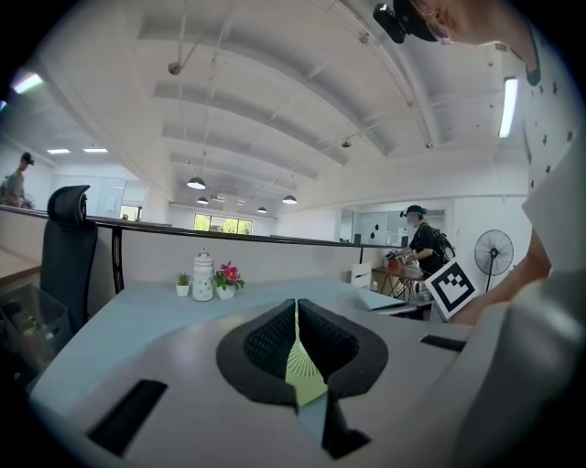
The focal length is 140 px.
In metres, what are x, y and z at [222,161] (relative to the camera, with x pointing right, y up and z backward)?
(-2.533, 2.558, -4.280)

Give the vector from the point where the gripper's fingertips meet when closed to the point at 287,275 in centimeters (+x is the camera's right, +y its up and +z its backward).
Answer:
(-4.7, -22.0, -74.4)

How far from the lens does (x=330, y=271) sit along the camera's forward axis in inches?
42.45

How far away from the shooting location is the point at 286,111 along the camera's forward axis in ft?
8.16

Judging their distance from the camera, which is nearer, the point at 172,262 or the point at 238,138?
the point at 172,262

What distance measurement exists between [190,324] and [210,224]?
5.65 metres

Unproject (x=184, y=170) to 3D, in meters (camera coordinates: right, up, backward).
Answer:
(-4.188, 2.414, -4.243)

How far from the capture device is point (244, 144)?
12.085ft

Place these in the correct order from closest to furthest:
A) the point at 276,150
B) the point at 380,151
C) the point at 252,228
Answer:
the point at 380,151 < the point at 276,150 < the point at 252,228

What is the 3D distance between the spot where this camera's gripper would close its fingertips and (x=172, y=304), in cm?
53.4

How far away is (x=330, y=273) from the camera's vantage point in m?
1.09

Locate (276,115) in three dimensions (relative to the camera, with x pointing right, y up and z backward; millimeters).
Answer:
(-397, 2734, -2625)

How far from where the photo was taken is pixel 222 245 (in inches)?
25.40

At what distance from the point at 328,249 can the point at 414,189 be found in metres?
3.38

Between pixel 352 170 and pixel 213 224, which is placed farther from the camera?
pixel 213 224

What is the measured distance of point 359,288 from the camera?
770 mm

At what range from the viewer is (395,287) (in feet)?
4.96

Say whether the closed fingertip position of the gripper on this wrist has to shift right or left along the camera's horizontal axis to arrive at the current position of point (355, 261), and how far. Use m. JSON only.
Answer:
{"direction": "right", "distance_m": 0.614}

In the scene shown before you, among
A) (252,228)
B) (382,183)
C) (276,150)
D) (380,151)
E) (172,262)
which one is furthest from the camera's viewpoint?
(252,228)

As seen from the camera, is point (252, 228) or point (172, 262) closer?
point (172, 262)

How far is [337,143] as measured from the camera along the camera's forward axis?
3.35 m

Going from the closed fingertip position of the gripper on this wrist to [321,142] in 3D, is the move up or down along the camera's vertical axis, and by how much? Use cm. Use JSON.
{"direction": "up", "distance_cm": 259.5}

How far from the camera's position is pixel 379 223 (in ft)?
15.29

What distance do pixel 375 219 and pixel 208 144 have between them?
6.16 m

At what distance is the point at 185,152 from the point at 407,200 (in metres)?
6.72

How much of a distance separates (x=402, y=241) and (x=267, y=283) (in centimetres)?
316.0

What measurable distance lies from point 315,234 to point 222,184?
14.443ft
